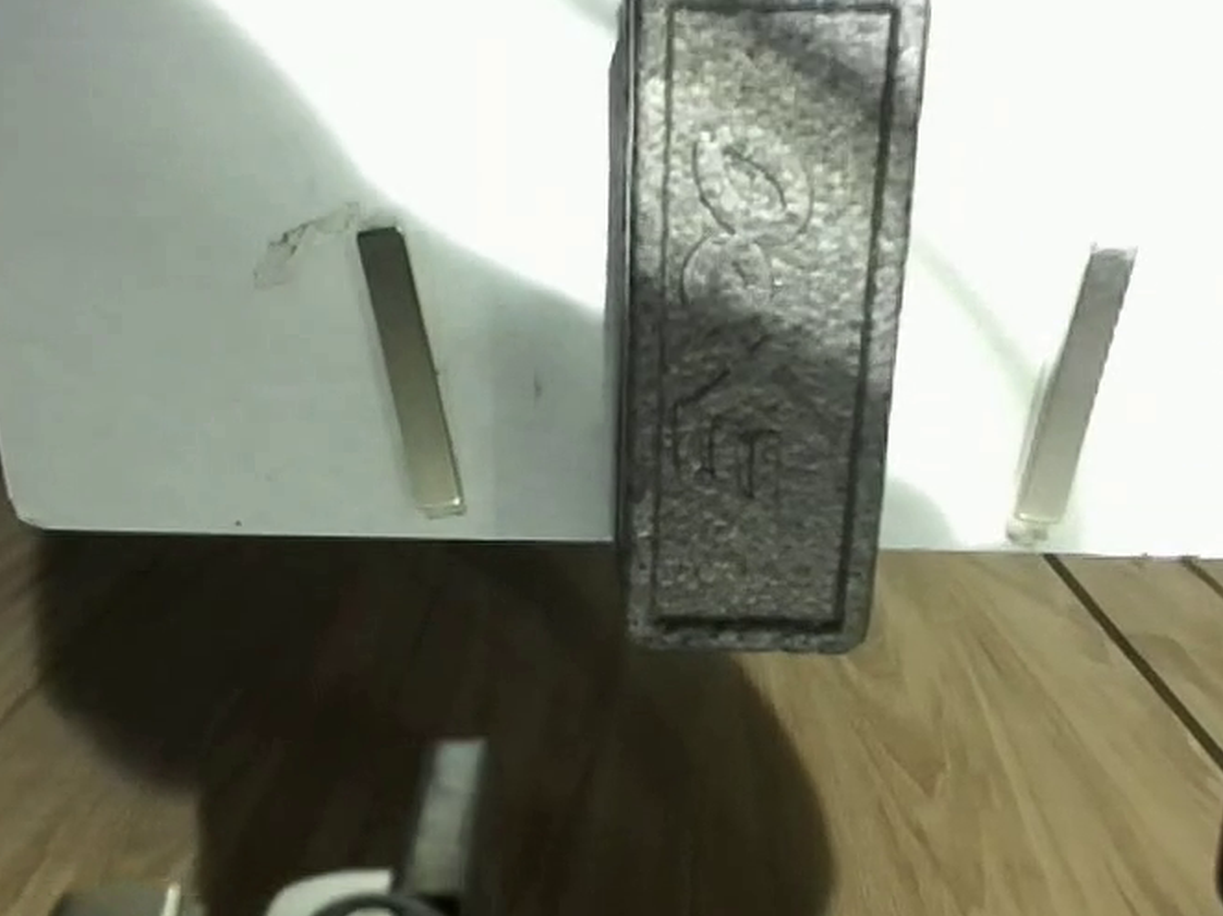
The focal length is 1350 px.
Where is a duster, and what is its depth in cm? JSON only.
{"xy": [763, 331], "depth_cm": 24.5}
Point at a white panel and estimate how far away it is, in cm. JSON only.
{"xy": [181, 386], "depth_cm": 29.5}
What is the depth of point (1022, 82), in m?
0.252
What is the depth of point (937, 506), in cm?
27.9
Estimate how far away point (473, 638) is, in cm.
79.0
